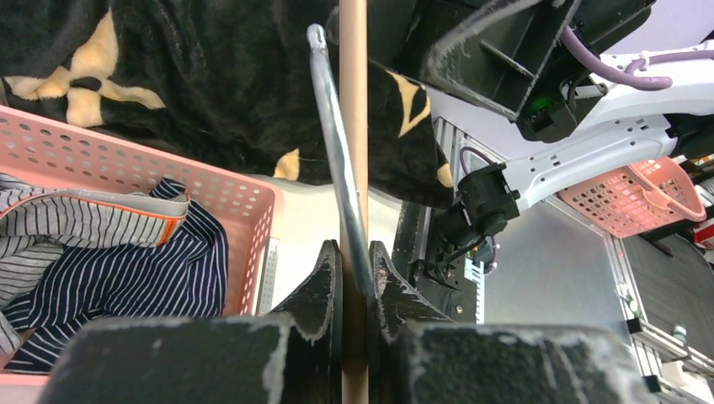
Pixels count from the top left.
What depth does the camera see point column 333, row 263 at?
11.3 centimeters
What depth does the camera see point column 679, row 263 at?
319.6 centimeters
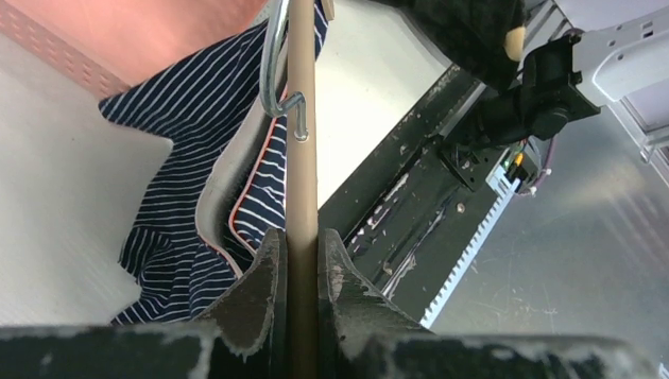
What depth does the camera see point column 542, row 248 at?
60.9 centimeters
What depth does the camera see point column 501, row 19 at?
52.2 centimeters
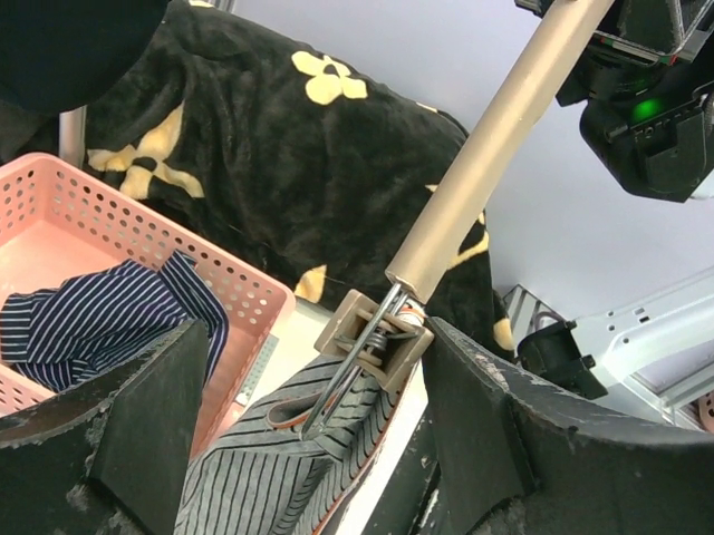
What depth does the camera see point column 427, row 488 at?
50.3 centimeters
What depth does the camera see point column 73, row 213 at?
47.8 centimeters
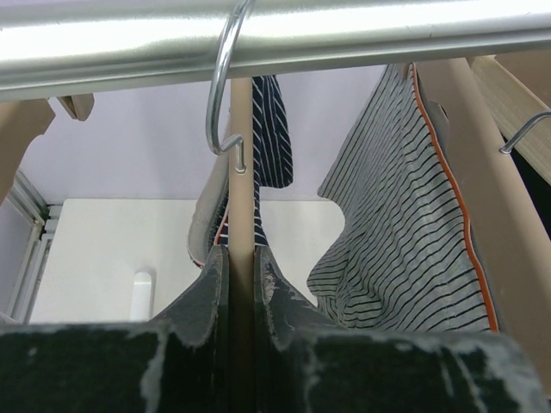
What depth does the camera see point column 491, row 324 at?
16.8 centimeters
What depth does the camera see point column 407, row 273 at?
23.6 centimeters
